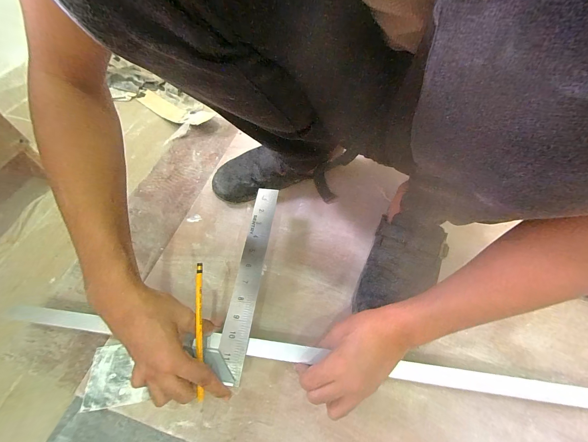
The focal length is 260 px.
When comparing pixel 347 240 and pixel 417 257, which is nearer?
pixel 417 257

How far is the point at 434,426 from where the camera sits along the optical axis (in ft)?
1.100

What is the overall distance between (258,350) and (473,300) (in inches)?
10.28

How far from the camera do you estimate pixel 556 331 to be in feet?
1.302

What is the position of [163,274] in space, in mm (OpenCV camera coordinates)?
(-225, 92, 445)

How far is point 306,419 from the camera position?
0.339 meters

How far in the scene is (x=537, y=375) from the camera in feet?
1.197

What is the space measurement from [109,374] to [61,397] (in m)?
0.120

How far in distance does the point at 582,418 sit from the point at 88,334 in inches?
27.96

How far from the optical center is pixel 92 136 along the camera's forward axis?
292mm

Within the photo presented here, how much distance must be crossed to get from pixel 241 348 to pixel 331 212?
0.293 metres

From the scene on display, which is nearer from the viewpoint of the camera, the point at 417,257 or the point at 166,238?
the point at 417,257

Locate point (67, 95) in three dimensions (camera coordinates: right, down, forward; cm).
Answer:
(-24.3, -13.5, 28.0)

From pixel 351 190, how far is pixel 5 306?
673 millimetres

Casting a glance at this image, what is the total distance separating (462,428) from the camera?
0.335 meters

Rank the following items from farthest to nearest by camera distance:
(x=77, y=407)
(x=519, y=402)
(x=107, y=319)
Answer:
(x=77, y=407) → (x=519, y=402) → (x=107, y=319)

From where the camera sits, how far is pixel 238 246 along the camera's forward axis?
47.6cm

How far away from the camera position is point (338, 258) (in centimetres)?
46.2

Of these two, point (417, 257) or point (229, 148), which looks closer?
point (417, 257)

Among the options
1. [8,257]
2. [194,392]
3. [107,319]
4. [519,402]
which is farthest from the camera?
[8,257]

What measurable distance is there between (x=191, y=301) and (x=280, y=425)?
22.2cm

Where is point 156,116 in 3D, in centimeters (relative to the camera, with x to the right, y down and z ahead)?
(-40.6, -30.6, 76.5)

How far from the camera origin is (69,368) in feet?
1.233
